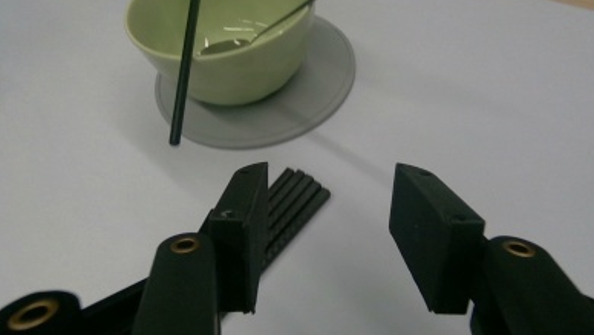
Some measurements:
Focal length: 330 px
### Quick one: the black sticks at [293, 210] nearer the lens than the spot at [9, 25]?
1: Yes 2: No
1

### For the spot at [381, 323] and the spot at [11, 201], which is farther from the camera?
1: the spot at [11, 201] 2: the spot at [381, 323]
1

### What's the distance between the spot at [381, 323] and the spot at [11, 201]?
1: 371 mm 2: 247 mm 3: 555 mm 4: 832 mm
2

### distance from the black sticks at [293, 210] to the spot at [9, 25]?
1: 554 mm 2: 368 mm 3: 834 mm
2

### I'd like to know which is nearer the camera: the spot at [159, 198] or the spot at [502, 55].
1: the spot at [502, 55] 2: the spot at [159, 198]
2

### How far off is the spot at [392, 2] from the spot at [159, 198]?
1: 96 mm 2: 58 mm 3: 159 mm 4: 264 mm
4

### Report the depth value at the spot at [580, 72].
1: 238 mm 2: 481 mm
1

